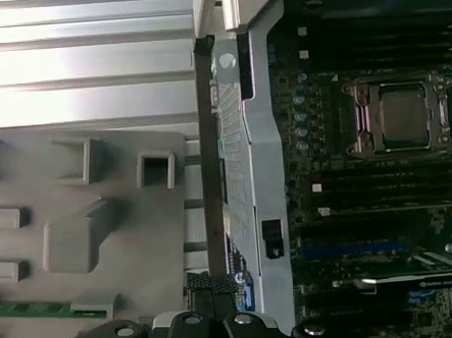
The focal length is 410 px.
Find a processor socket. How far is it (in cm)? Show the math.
Position in the image: (401, 109)
Edge pixels: (355, 118), (447, 109)
Span in the image = √((447 − 355)² + (118 − 109)²) = 92 px
Real span ≈ 8.4 cm
Depth = focal length × real span ÷ span in the image = 410 × 8.4 ÷ 92 = 37.4 cm
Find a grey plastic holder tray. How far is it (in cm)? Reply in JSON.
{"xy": [65, 219], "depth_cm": 23.7}
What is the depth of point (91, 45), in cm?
37.6
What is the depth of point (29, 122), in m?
0.371
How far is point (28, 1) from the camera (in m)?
0.376
